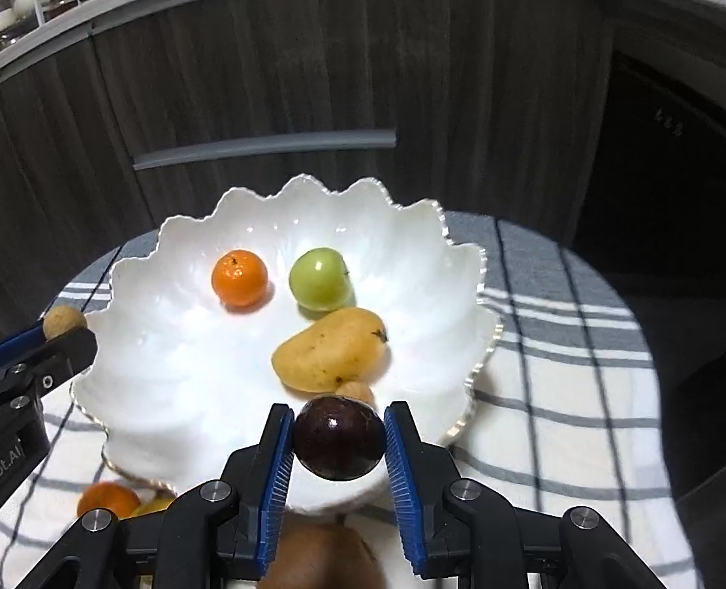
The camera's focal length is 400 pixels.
In this picture, how far from the camera is the point at (281, 588)?

Maybe 0.146m.

Give the depth of the point at (647, 79) relative to the camera.

Close to 0.437m.

The point at (502, 118) is how far from the camera?

The camera is 0.682m from the point at (502, 118).

How far do you reckon the point at (371, 362) is from the point at (647, 79)?

approx 0.603m

Which one is closer up, the point at (371, 362) or the point at (521, 60)?

It's the point at (371, 362).

What's the spatial distance between the point at (74, 135) and the point at (502, 118)?

I get 0.936m.

Could you tell me how far apart the point at (281, 588) and the point at (521, 60) really are?

Close to 0.784m.

How far away does the point at (74, 135) sit from the point where this was shot?

It's 0.712m away.

